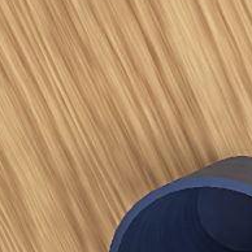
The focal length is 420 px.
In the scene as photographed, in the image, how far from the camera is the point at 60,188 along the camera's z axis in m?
0.245

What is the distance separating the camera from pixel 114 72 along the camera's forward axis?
221mm

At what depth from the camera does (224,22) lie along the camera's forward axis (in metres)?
0.196

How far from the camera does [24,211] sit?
0.842ft

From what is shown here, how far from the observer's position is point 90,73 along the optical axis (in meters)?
0.227

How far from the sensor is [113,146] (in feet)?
0.747

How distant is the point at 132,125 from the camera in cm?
22.2
